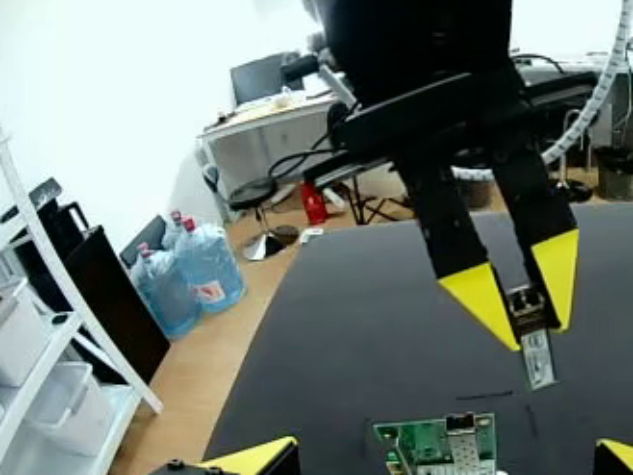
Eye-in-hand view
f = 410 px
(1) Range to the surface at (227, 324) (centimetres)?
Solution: Around 197.1 cm.
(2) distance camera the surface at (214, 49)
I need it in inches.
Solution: Around 114.4 in.
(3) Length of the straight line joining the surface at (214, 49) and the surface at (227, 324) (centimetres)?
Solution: Around 214.6 cm.
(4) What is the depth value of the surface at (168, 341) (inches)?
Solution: Around 77.3 in.
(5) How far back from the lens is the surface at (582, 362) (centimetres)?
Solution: Around 33.2 cm.
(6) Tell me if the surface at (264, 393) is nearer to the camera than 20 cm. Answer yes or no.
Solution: No.
